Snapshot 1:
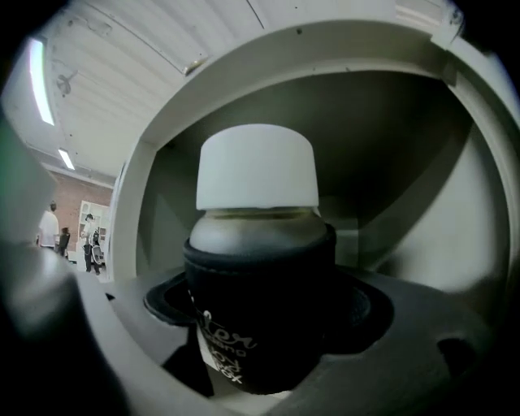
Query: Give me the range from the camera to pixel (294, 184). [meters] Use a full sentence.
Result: Pixel (294, 184) sits 0.084 m from the camera.
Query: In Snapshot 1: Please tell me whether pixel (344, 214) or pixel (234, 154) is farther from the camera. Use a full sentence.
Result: When pixel (344, 214) and pixel (234, 154) are compared by camera distance, the farther is pixel (344, 214).
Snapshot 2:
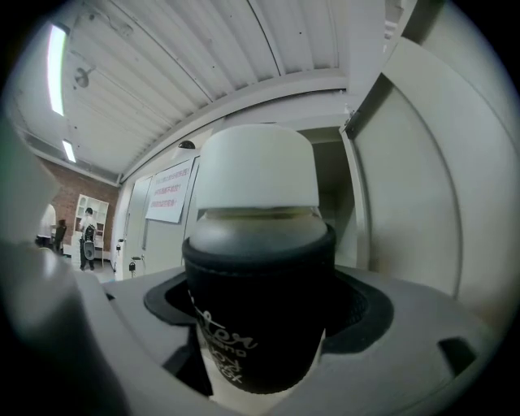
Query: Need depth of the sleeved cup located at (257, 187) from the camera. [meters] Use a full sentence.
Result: The distance from the camera to the sleeved cup located at (257, 187) is 0.078 m.
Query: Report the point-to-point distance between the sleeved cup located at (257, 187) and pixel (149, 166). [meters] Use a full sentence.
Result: distance from the sleeved cup located at (257, 187) to pixel (149, 166) is roughly 2.454 m
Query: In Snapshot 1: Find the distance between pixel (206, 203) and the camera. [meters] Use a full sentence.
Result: Pixel (206, 203) lies at roughly 0.087 m from the camera.
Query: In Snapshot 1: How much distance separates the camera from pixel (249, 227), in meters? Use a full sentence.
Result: Pixel (249, 227) sits 0.076 m from the camera.
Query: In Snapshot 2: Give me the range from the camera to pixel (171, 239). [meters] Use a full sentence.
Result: Pixel (171, 239) appears at a camera distance of 0.224 m.
